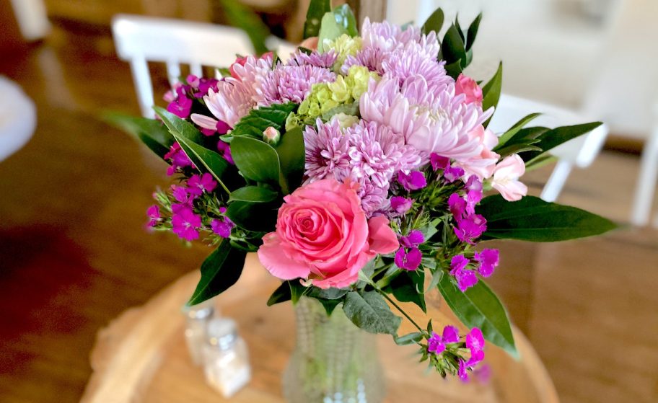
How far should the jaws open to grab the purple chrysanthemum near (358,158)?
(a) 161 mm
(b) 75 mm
b

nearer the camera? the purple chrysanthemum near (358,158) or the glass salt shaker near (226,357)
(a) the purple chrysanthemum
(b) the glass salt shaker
a

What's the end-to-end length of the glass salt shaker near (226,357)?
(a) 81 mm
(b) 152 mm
a

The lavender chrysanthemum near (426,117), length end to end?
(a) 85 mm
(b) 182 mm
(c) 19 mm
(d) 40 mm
a

